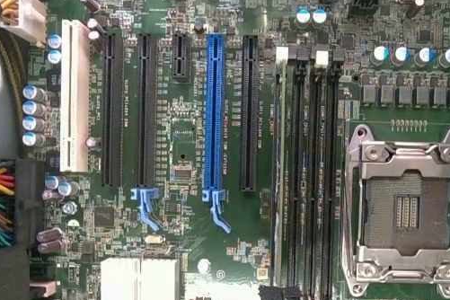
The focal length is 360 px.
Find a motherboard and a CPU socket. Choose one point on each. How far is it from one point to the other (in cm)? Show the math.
Motherboard: at (331, 133), depth ≈ 21.1 cm
CPU socket: at (409, 232), depth ≈ 21.0 cm
Difference across the image ≈ 7.5 cm
Depth difference = 21.1 - 21.0 = 0.1 cm
Distance = √(difference across the image² + depth difference²) = √(7.5² + 0.1²) = 7.5 cm
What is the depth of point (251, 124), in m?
0.208
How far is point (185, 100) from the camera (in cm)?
21.3
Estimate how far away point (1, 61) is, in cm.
20.2
